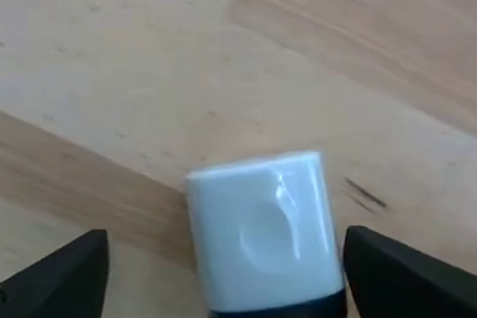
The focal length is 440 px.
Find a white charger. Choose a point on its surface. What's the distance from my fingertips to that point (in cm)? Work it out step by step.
Where the fingertips would meet: at (239, 255), depth ≈ 10.9 cm
White charger: at (259, 202), depth ≈ 9.2 cm
Ahead = object depth − fingertip depth = 9.2 − 10.9 = -1.7 cm
Right of the fingertips ≈ 0.2 cm
Down from the fingertips ≈ -1.4 cm
Distance = √(ahead² + right² + down²) = √((-1.7)² + 0.2² + (-1.4)²) = 2.2 cm
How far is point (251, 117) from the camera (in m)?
0.113
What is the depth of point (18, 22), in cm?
10.9
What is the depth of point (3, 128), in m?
0.111
